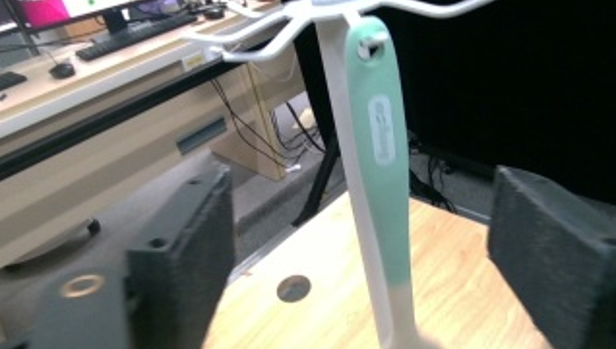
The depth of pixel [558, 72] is 112.6 centimeters.
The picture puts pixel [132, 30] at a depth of 163.4 centimeters.
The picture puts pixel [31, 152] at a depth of 93.6 centimeters.
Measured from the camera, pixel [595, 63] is 105.1 centimeters away.
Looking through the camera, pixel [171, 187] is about 203.4 centimeters away.
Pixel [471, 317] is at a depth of 49.3 centimeters.
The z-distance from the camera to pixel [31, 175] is 125.4 centimeters.
